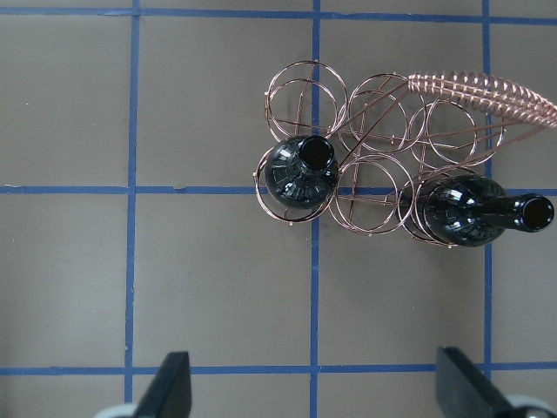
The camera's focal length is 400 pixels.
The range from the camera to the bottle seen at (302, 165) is 29 cm.
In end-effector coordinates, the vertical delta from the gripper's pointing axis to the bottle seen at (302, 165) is 8 cm up.
